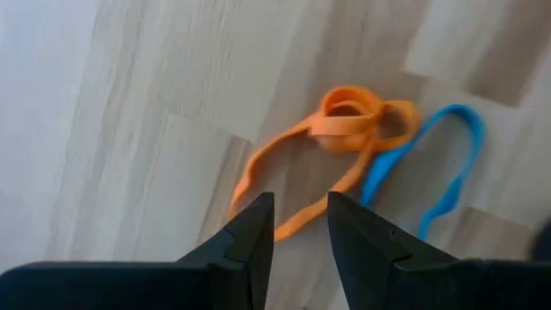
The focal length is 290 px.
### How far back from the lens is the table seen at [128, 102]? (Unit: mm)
129 millimeters.

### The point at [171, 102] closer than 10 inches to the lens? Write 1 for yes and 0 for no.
1

